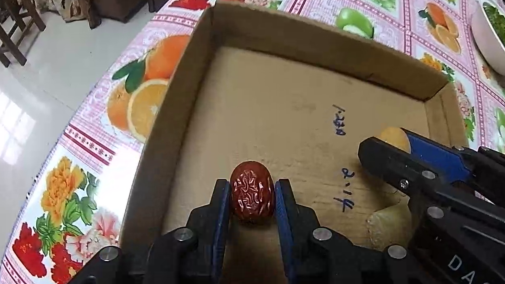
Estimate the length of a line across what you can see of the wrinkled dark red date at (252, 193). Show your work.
Actual size ≈ 3.0 cm
Endpoints: (251, 161), (253, 222)
Size in pixels = √((253 - 251)² + (222 - 161)²) = 61 px
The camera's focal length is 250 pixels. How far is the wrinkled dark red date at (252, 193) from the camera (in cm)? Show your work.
Distance = focal length × actual size / size in pixels = 250 × 3.0 / 61 = 12.3 cm
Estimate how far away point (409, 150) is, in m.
0.12
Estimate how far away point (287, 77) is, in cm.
17.3
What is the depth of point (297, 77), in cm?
17.4
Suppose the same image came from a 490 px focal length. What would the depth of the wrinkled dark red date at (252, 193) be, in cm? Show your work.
Distance = focal length × actual size / size in pixels = 490 × 3.0 / 61 = 24.1 cm
